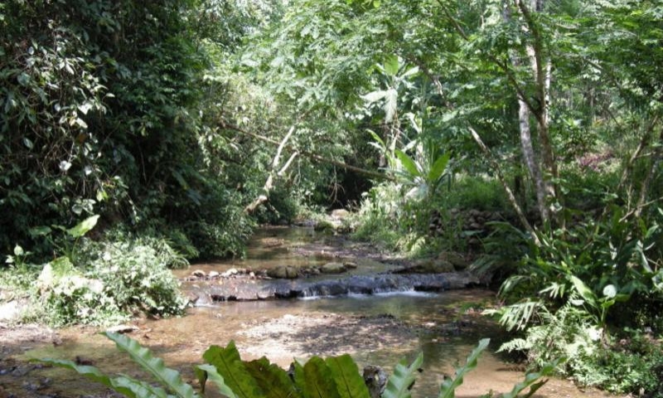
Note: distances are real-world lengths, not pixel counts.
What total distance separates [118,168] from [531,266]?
6.23m

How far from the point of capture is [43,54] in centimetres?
802

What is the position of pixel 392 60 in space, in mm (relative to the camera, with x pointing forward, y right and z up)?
(6660, 671, 1521)

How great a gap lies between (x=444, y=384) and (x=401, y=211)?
1230 cm

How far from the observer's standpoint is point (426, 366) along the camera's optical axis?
5.89 metres

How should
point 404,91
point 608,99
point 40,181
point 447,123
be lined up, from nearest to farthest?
point 447,123, point 40,181, point 608,99, point 404,91

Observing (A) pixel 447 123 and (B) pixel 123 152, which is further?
(B) pixel 123 152

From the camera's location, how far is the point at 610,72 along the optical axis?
5898 millimetres

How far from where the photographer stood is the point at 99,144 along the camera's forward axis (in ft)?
29.8

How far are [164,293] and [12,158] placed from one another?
108 inches

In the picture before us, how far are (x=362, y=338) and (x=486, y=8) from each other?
818cm

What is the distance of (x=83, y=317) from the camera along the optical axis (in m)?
6.87

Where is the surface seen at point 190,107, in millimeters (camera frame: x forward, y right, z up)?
(10172, -2378, 1541)

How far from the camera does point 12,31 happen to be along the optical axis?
794 cm

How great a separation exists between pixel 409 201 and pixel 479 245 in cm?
227

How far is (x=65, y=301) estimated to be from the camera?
6922 millimetres

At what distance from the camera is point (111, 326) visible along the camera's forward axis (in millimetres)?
6762

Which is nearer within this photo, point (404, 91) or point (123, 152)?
point (123, 152)

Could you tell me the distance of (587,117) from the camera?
760cm

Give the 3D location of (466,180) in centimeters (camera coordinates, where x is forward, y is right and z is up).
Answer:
(1462, 326, 45)

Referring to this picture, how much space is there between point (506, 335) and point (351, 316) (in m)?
2.04

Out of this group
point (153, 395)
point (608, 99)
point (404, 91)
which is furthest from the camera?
point (404, 91)

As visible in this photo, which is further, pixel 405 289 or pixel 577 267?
pixel 405 289
